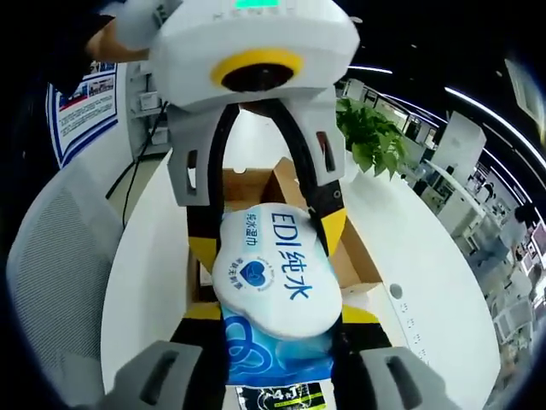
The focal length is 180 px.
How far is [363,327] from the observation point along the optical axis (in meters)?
0.071

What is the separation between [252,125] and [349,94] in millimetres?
6053

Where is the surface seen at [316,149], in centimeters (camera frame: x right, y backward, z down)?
(2.1, -9.9, -4.2)

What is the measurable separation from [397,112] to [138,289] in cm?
687.5

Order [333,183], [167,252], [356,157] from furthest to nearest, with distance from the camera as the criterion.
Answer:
[356,157] > [167,252] > [333,183]

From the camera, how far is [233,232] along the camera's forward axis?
0.380 feet

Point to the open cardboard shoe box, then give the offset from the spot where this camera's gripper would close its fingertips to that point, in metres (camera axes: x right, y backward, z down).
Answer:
(246, 186), offset (-0.093, -0.287, -0.137)

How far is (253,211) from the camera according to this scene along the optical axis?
0.441 feet

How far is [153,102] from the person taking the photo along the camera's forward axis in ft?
4.599

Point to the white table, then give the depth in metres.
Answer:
(426, 282), 0.355 metres

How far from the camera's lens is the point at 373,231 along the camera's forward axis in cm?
45.6

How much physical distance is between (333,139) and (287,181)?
1.015 ft

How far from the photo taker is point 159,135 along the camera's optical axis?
180.8 cm

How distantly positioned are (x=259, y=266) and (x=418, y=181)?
386.0 centimetres

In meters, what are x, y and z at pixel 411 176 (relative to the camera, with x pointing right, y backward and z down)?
(2.261, -2.446, -0.777)

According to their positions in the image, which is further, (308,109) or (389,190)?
(389,190)

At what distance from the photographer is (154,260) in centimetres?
27.2

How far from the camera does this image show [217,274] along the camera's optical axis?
0.093m
